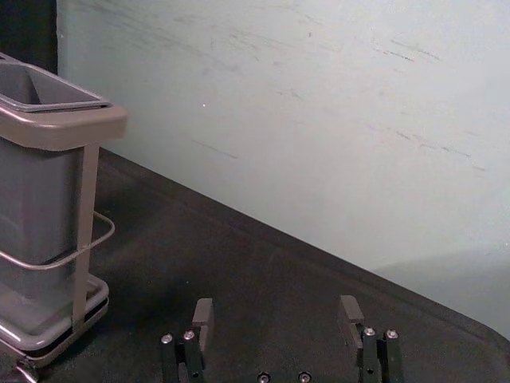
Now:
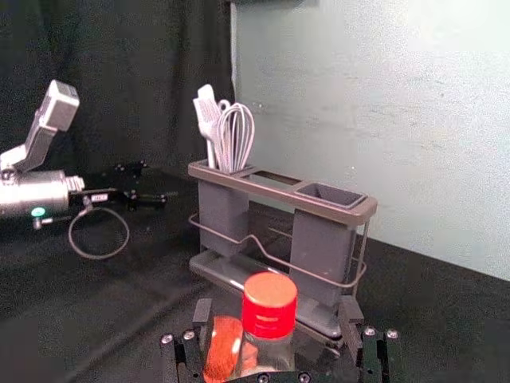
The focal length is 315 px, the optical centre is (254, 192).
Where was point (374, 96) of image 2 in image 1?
[237, 18]
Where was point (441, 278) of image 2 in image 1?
[260, 248]
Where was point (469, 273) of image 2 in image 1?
[293, 243]
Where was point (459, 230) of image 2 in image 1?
[302, 192]
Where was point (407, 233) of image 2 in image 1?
[252, 190]
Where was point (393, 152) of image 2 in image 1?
[249, 94]
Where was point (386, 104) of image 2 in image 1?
[249, 31]
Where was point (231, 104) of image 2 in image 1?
out of view
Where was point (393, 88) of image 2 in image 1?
[260, 11]
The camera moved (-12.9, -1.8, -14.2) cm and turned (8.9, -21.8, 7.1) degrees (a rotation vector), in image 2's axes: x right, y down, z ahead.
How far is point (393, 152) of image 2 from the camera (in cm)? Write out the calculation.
In image 1: (249, 94)
Lens distortion: small
With the camera's turn undone = (249, 94) rotated by (-8.9, 21.8, -7.1) degrees = (362, 135)
Disparity in x = 362 − 393 = -31 px
Pixels from centre = 362 − 254 = 108 px
Depth = (focal length × move right − pixels from centre × move ahead) / disparity = (315 × (-12.9) − 108 × (-14.2)) / (-31) = (-4063.5 − (-1533.6)) / (-31) = -2529.9 / (-31) = 81.6 cm
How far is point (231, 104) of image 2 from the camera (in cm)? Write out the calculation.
In image 1: out of view, so can't triangulate
Depth by eye ≈ 101.8 cm
